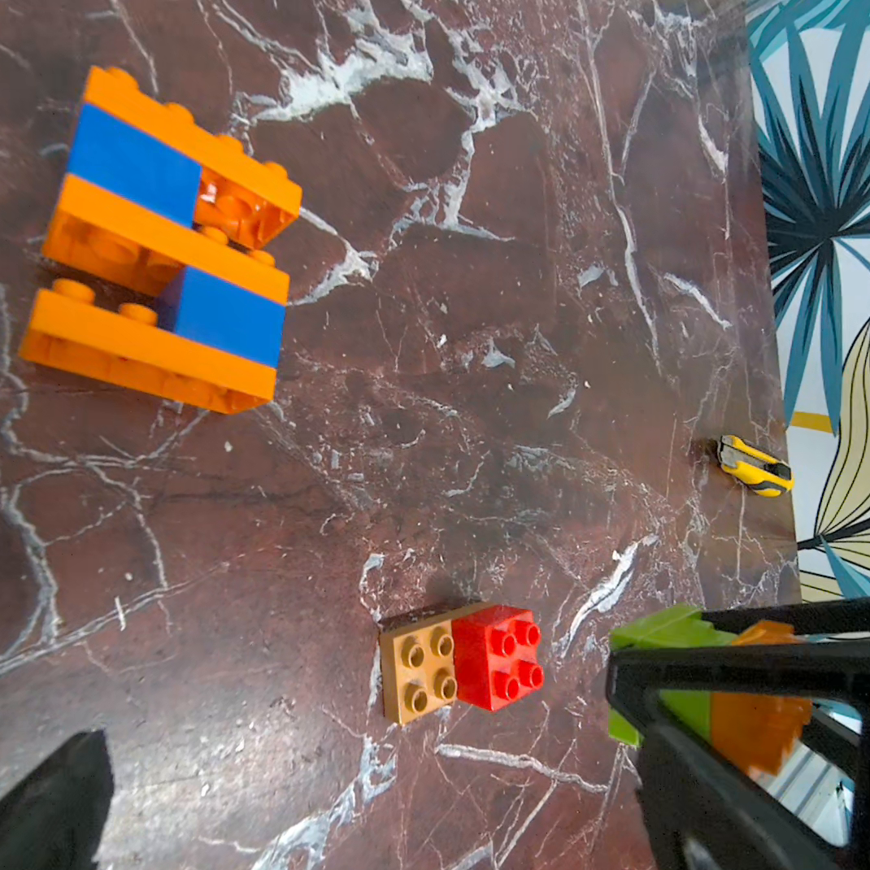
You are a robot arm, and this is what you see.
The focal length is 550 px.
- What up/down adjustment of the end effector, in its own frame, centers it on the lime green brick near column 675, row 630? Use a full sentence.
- In the gripper's own frame, the vertical correction needed to align with the lime green brick near column 675, row 630 is 5 centimeters down.
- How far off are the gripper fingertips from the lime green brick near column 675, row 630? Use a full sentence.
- The gap from the gripper tips to the lime green brick near column 675, row 630 is around 14 centimeters.
